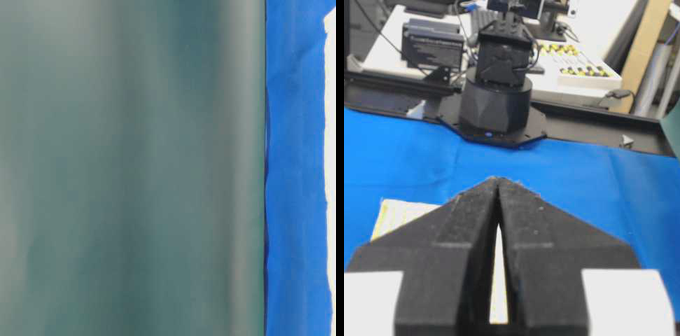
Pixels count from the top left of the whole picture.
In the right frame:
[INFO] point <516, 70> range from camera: 74 centimetres
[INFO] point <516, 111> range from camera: 79 centimetres
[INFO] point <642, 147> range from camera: 89 centimetres
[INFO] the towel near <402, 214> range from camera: 59 centimetres
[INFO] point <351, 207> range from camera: 60 centimetres
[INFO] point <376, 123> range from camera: 82 centimetres
